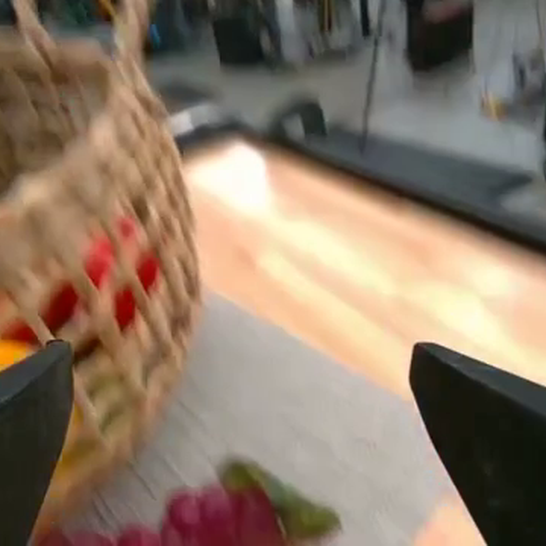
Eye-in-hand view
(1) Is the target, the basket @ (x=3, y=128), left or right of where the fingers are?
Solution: left
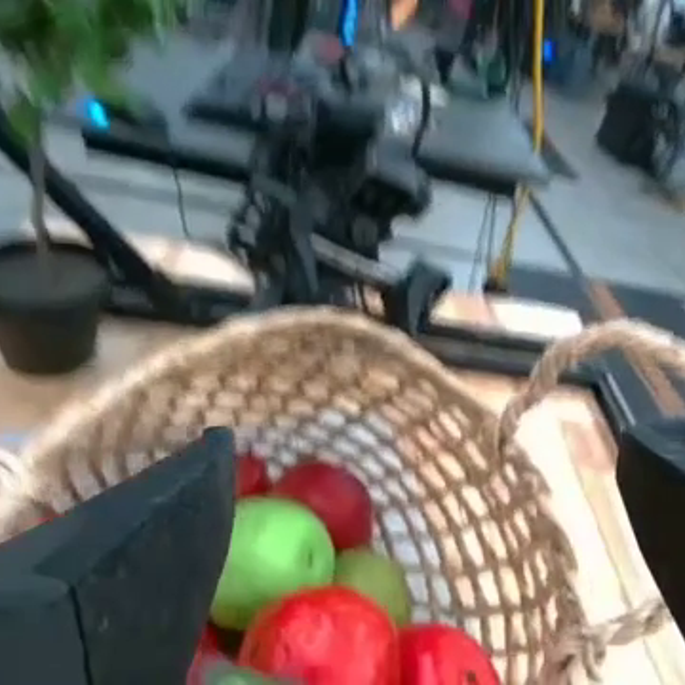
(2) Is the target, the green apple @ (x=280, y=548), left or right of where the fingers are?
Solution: left
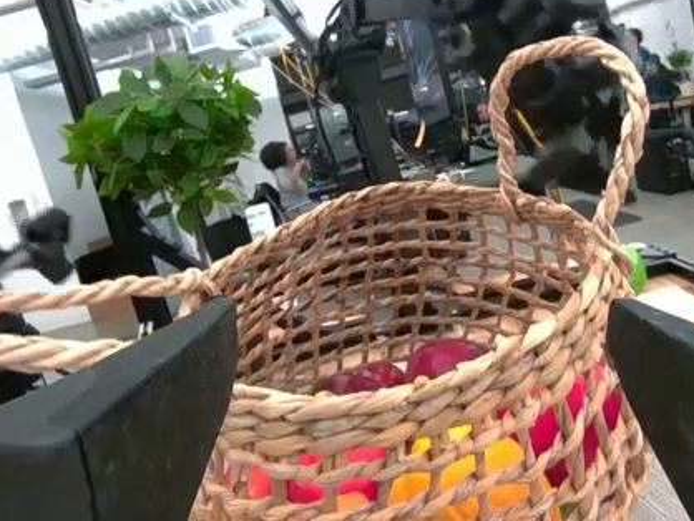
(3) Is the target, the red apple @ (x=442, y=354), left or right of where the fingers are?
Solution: right
